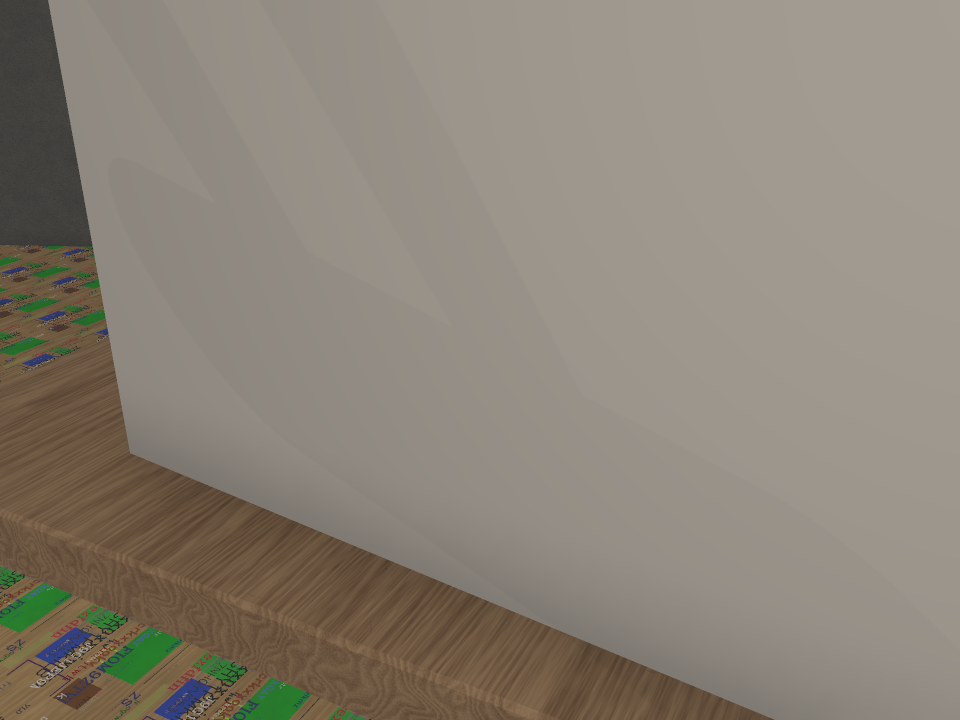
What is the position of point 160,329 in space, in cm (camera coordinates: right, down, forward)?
(-12.6, -1.2, 35.5)

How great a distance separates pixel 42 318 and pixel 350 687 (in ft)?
8.574

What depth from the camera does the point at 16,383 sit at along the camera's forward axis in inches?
18.32

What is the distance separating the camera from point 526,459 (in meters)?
0.275

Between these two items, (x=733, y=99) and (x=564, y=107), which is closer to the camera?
(x=733, y=99)

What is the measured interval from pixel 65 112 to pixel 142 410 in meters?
3.094

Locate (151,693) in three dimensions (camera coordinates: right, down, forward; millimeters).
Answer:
(-458, 464, 1257)

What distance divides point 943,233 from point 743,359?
0.054 m

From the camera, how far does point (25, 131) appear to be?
122.23 inches

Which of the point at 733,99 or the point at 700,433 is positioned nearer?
the point at 733,99

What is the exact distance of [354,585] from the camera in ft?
1.027

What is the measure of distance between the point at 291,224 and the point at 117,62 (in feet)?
0.296

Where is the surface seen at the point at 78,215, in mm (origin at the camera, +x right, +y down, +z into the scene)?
(-1430, -515, 3214)

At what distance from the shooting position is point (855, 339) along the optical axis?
20.8 cm

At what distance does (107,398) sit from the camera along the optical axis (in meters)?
0.449

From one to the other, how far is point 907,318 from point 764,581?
83 millimetres

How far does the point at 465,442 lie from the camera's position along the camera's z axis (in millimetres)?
286

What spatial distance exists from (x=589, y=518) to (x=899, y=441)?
9.2 centimetres

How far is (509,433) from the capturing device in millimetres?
275

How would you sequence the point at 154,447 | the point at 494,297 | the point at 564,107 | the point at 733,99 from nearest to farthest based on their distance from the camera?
the point at 733,99
the point at 564,107
the point at 494,297
the point at 154,447

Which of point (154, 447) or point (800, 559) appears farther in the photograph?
point (154, 447)

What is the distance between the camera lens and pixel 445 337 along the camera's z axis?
0.904 ft

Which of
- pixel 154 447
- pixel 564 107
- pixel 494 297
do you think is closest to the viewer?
pixel 564 107
